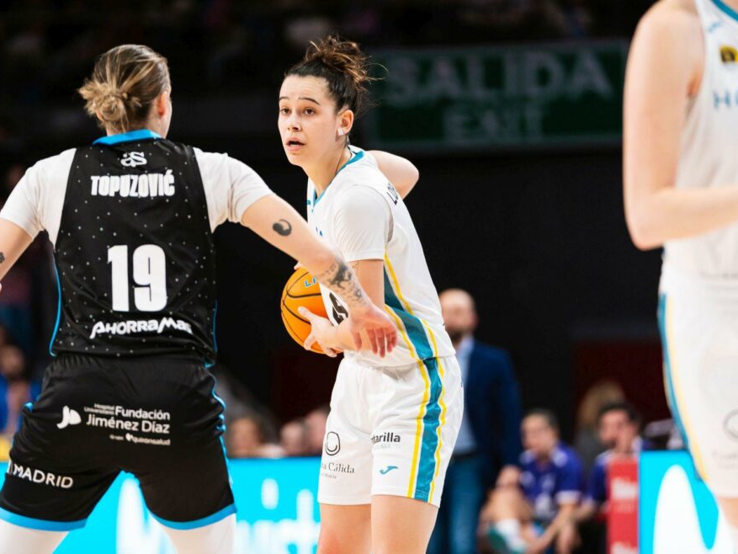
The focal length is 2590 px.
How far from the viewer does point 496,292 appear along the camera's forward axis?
94.7 ft

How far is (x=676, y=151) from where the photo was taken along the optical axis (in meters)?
5.95

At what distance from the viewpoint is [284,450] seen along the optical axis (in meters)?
17.8

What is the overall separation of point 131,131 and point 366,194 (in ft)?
3.65

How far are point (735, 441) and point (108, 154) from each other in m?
2.14

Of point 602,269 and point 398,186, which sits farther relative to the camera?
point 602,269

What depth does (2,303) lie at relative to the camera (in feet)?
81.4

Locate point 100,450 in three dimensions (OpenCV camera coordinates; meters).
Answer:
(-0.76, 0.49, 7.30)

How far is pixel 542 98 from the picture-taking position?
83.6 feet

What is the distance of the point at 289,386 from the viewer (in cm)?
3062

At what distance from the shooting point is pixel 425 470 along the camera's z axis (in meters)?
8.30

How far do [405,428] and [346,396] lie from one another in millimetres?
444

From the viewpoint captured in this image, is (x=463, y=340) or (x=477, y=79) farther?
(x=477, y=79)

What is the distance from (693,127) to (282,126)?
290 centimetres

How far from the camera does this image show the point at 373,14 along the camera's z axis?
27048mm

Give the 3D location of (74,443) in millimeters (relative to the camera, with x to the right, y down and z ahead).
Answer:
(-827, 467, 7273)

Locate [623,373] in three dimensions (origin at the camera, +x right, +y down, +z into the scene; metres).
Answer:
(2.90, 1.10, 29.61)

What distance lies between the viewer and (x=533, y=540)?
15.9 meters

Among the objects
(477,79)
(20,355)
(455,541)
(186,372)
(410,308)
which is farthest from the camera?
(477,79)

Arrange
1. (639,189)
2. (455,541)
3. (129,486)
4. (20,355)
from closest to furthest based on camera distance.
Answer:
1. (639,189)
2. (129,486)
3. (455,541)
4. (20,355)

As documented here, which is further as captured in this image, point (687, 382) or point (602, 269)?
point (602, 269)

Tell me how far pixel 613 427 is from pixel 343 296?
352 inches

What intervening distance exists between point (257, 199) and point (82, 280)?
0.55 meters
